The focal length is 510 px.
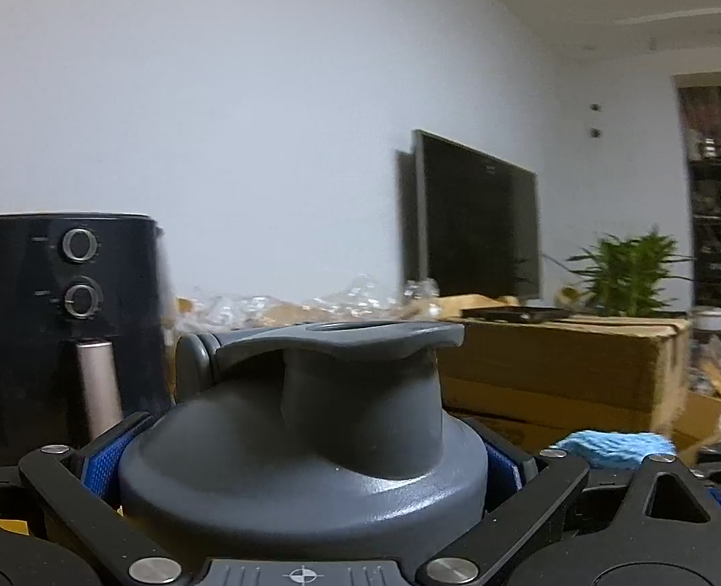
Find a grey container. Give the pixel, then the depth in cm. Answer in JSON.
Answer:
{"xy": [307, 445], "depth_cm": 9.0}

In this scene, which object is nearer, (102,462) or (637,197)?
(102,462)

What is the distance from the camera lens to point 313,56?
4.275ft

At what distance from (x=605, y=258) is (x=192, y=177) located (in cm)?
163.4

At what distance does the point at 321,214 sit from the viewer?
4.391 ft

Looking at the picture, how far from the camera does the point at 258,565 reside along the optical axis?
0.06 meters

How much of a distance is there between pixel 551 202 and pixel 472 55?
3.159ft

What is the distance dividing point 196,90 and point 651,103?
9.531 ft

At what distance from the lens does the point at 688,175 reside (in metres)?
2.62

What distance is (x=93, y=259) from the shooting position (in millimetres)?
462

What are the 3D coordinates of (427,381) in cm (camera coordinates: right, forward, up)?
(1.3, 9.4, -1.7)

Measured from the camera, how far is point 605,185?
2.93 metres

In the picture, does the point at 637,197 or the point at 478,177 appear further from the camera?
the point at 637,197

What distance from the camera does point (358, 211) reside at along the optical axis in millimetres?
1446

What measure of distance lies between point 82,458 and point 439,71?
193.2cm

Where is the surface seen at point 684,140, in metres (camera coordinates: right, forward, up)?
(2.107, 2.625, 0.970)

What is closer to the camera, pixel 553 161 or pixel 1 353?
pixel 1 353

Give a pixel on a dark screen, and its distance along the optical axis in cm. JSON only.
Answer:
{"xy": [476, 223], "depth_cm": 177.0}

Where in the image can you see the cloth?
[611,449]

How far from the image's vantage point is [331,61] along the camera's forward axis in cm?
135.4
